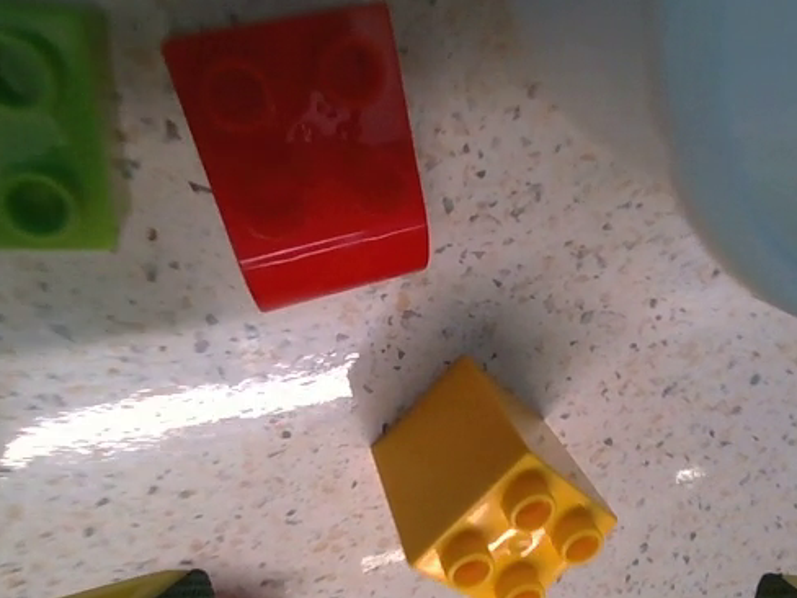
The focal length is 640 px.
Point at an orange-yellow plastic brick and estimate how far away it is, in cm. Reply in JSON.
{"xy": [494, 507], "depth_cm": 11.6}
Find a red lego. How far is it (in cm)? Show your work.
Position in the image: (294, 102)
Endpoints: (273, 21), (328, 294)
Size in the image = √((328 - 273)² + (294 - 21)²) = 278 px
Real size ≈ 4.3 cm
Distance = focal length × real size / size in the image = 640 × 4.3 / 278 = 9.9 cm
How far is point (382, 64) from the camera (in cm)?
9.3
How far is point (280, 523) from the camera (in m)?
0.150
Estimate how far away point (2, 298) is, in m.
0.109
